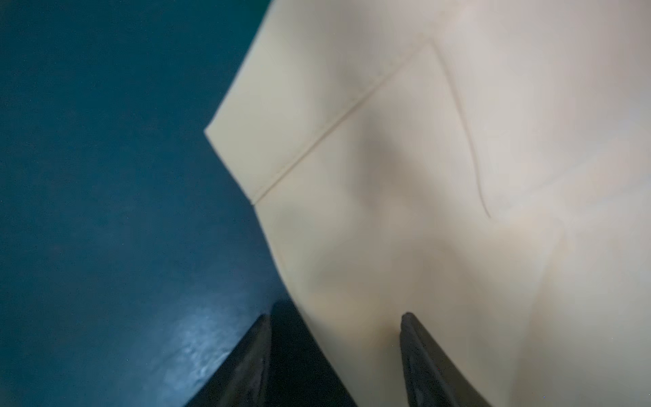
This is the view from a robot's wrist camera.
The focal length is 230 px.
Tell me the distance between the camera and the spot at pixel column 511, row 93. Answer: about 8.9 centimeters
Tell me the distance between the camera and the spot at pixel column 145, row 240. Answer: about 10.1 centimeters
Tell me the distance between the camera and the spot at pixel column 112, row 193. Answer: about 10.2 centimeters
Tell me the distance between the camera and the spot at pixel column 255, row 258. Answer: about 10.5 centimeters
